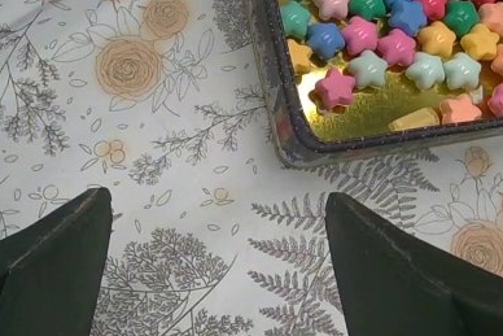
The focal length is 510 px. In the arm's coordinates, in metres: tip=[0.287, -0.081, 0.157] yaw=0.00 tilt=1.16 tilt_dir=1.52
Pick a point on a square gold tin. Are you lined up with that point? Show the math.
Square gold tin: at (265, 20)
Spot straight below the gripper: (191, 241)
Offset right in the picture ≈ 0.036 m
Offset up in the picture ≈ 0.116 m
Picture right, in the arm's axes = (cos(yaw), sin(yaw)) = (cos(0.00), sin(0.00)) = (1.000, 0.000)
Picture up, in the arm's axes = (-sin(yaw), cos(yaw)) = (0.000, 1.000)
Move = offset right × picture right + offset up × picture up = 0.036 × (1.000, 0.000) + 0.116 × (0.000, 1.000) = (0.036, 0.116) m
Goal = tip + move = (0.287, -0.081) + (0.036, 0.116) = (0.323, 0.035) m
Distance to move = √(0.036² + 0.116²) = 0.121 m
Lined up (within 0.02 m)? 0.121 ≥ 0.02, so no
